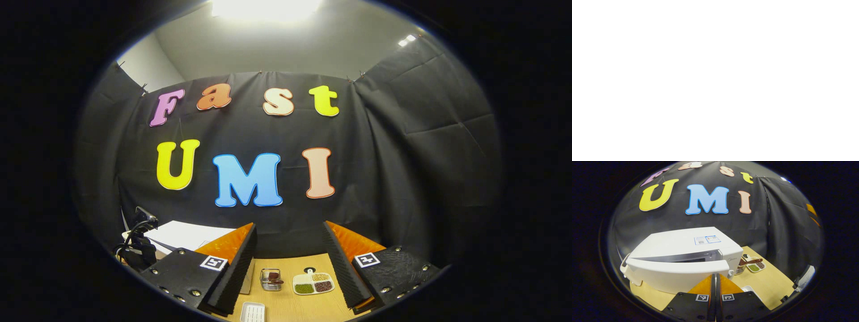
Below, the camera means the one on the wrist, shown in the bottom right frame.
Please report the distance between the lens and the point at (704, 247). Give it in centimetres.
21.8 centimeters
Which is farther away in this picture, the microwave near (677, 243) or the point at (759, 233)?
The point at (759, 233)
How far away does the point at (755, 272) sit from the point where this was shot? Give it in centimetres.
41.5 centimeters
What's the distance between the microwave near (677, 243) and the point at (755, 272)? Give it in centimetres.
52.5 centimeters
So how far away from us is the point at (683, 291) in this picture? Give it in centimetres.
15.8 centimeters
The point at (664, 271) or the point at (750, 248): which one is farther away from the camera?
The point at (750, 248)
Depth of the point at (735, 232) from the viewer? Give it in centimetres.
68.5 centimeters
